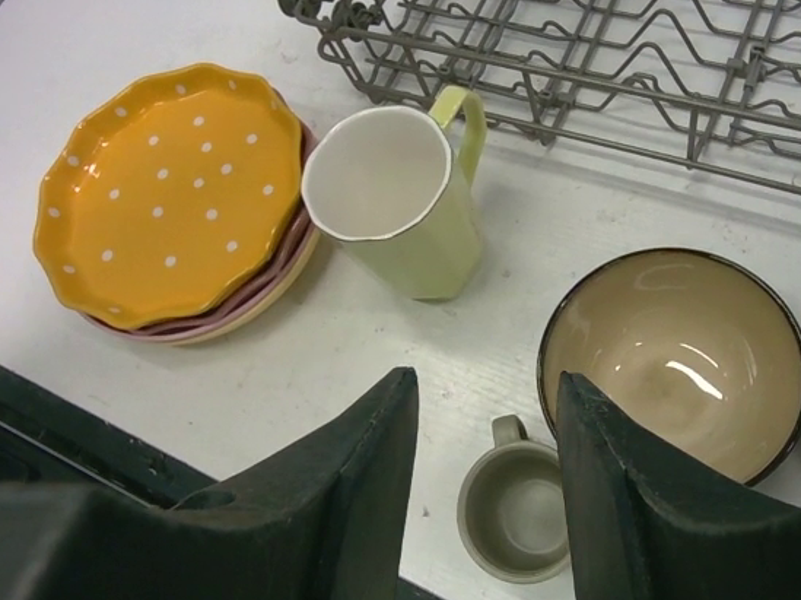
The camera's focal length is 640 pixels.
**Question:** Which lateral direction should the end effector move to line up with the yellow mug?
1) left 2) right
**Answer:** 1)

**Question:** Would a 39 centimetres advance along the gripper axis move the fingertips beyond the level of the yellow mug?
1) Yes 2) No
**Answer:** 1)

